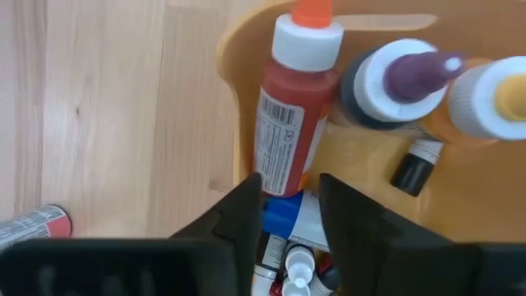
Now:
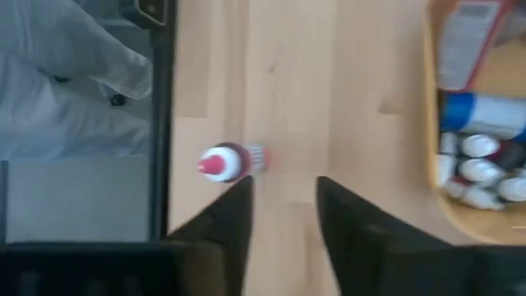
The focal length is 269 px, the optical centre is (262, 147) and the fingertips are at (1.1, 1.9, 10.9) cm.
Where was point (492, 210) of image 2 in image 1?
out of view
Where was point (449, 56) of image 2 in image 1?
[259, 154]
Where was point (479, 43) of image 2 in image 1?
[289, 150]
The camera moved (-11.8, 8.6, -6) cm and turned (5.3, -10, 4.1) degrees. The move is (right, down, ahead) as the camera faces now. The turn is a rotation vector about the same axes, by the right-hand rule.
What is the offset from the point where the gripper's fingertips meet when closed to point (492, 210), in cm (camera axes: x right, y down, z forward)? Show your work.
Match in image 1: out of view, so can't triangulate
Estimated depth ≈ 21.5 cm
Right of the camera ≈ 18.6 cm
Down from the camera ≈ 5.2 cm
Offset = (right, down, depth) − fingertips = (18.6, 5.2, 21.5) − (1.1, 1.9, 10.9) = (17.5, 3.3, 10.6) cm
Between the fingers? no
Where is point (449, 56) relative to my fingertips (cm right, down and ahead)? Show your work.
Match in image 1: (259, 154)
Lens distortion: small
With the camera's turn undone = (259, 154) rotated by (-5.3, 10, -4.1) degrees = (308, 178)
Parallax in x = 308 − 449 = -141 px
Pixels from centre = 308 − 262 = 46 px
Depth = (focal length × move right − pixels from centre × move ahead) / parallax = (269 × (-11.8) − 46 × (-6)) / (-141) = (-3174.2 − (-276)) / (-141) = -2898.2 / (-141) = 20.6 cm
Right of the camera ≈ 14.5 cm
Down from the camera ≈ -7.0 cm
Offset = (right, down, depth) − fingertips = (14.5, -7.0, 20.6) − (1.1, 1.9, 10.9) = (13.4, -8.9, 9.7) cm
Between the fingers? no
